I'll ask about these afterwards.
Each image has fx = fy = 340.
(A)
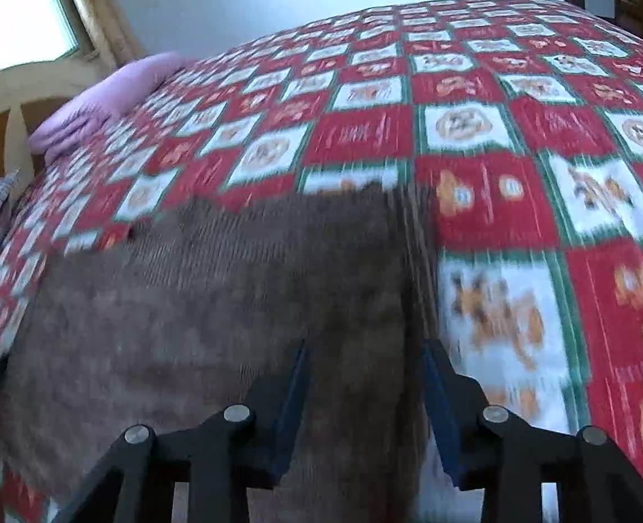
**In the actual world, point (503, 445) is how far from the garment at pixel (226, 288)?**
17.9 cm

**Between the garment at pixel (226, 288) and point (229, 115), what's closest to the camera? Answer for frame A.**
the garment at pixel (226, 288)

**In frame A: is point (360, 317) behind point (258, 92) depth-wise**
no

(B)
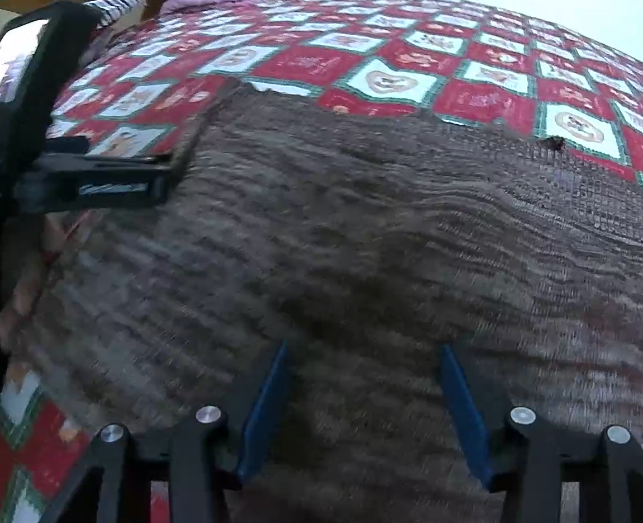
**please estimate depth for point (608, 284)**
11.9 cm

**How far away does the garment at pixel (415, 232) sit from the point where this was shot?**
15.1 cm

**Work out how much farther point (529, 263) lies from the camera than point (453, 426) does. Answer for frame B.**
3.0 cm

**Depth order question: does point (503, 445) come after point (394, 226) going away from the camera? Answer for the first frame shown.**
no

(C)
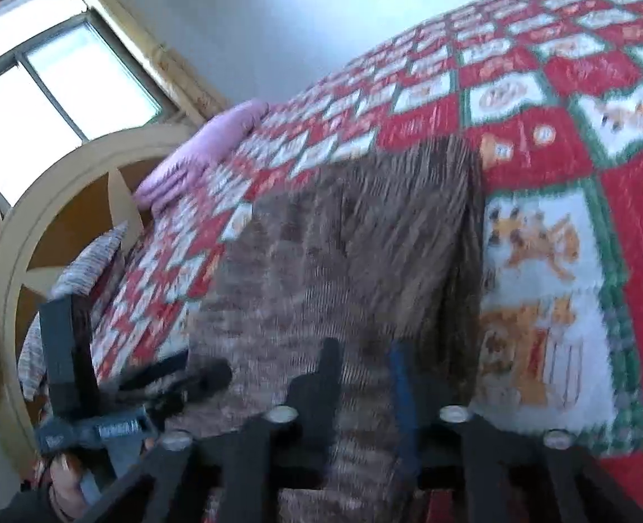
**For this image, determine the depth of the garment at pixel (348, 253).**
20.4 cm

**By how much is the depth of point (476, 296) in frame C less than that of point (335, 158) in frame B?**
4.4 cm

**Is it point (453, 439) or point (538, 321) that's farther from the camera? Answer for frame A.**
point (538, 321)

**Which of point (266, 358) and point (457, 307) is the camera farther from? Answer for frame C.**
point (266, 358)

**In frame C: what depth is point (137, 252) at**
108.6 cm

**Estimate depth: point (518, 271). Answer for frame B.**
13.1 cm

